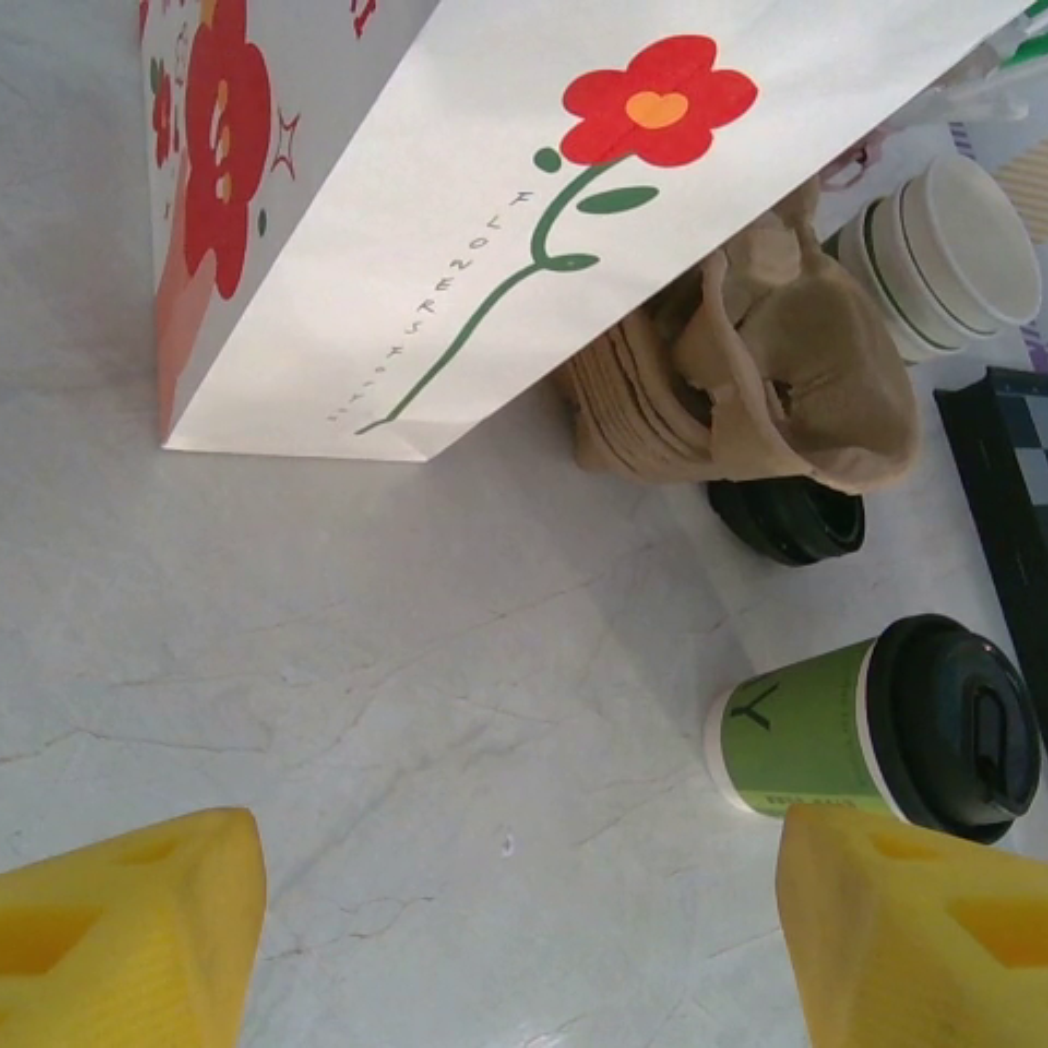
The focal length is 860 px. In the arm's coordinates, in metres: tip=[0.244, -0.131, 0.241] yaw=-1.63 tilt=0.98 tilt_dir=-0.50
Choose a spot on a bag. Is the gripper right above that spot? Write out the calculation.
Bag: at (372, 197)
Where the gripper would land: (131, 871)
Gap right in the picture ≈ 0.000 m
Gap up in the picture ≈ 0.139 m
Picture right, in the arm's axes = (cos(yaw), sin(yaw)) = (cos(-1.63), sin(-1.63)) = (-0.059, -0.998)
Picture up, in the arm's axes = (-sin(yaw), cos(yaw)) = (0.998, -0.059)
Move = gap right * picture right + gap up * picture up = 0.000 * (-0.059, -0.998) + 0.139 * (0.998, -0.059) = (0.139, -0.008) m
New position = tip + move = (0.244, -0.131) + (0.139, -0.008) = (0.383, -0.139) m
Length of the move = sqrt(0.139^2 + (-0.008)^2) = 0.139 m
Lined up (within 0.02 m)? 0.139 >= 0.02, so no
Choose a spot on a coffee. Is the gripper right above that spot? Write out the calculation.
Coffee: at (885, 732)
Where the gripper would land: (131, 871)
Gap right in the picture ≈ 0.232 m
Gap up in the picture ≈ 0.047 m
Picture right, in the arm's axes = (cos(yaw), sin(yaw)) = (cos(-1.63), sin(-1.63)) = (-0.059, -0.998)
Picture up, in the arm's axes = (-sin(yaw), cos(yaw)) = (0.998, -0.059)
Move = gap right * picture right + gap up * picture up = 0.232 * (-0.059, -0.998) + 0.047 * (0.998, -0.059) = (0.033, -0.234) m
New position = tip + move = (0.244, -0.131) + (0.033, -0.234) = (0.277, -0.365) m
Length of the move = sqrt(0.033^2 + (-0.234)^2) = 0.236 m
Lined up (within 0.02 m)? 0.236 >= 0.02, so no
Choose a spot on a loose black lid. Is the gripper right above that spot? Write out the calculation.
Loose black lid: at (787, 520)
Where the gripper would land: (131, 871)
Gap right in the picture ≈ 0.267 m
Gap up in the picture ≈ 0.160 m
Picture right, in the arm's axes = (cos(yaw), sin(yaw)) = (cos(-1.63), sin(-1.63)) = (-0.059, -0.998)
Picture up, in the arm's axes = (-sin(yaw), cos(yaw)) = (0.998, -0.059)
Move = gap right * picture right + gap up * picture up = 0.267 * (-0.059, -0.998) + 0.160 * (0.998, -0.059) = (0.144, -0.276) m
New position = tip + move = (0.244, -0.131) + (0.144, -0.276) = (0.388, -0.407) m
Length of the move = sqrt(0.144^2 + (-0.276)^2) = 0.311 m
Lined up (within 0.02 m)? 0.311 >= 0.02, so no
